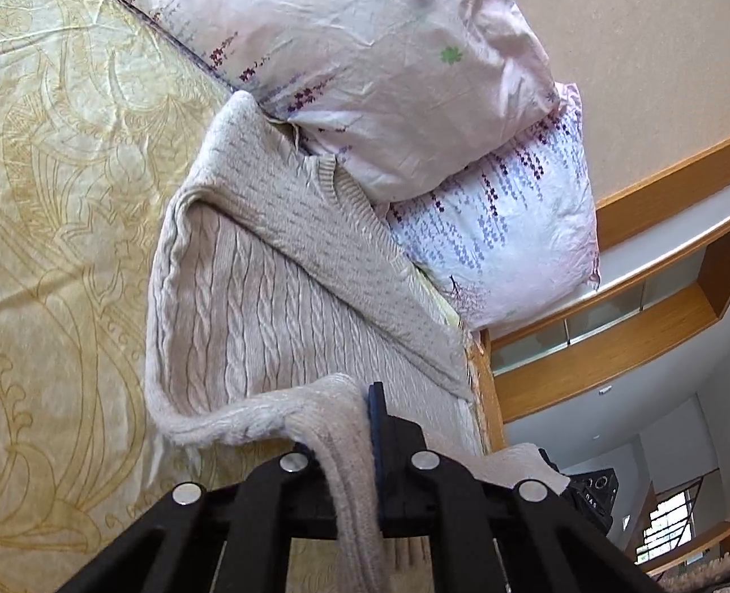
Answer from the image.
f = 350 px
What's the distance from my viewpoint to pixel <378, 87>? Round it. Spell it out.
thirteen inches
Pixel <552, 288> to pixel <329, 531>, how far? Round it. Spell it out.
twenty-nine inches
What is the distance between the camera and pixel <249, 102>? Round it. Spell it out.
eleven inches
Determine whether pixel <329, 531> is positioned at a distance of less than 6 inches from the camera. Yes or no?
yes
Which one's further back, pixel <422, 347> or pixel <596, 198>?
pixel <596, 198>
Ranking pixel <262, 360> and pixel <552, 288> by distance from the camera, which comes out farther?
pixel <552, 288>
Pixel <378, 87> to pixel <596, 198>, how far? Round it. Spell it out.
twenty-four inches
